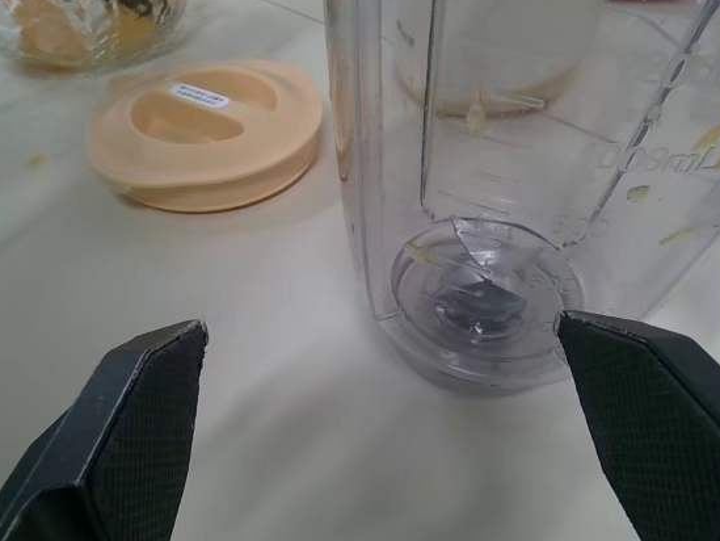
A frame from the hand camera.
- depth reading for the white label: 0.284 metres.
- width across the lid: 0.123 metres.
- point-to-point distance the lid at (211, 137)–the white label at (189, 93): 0.027 metres.
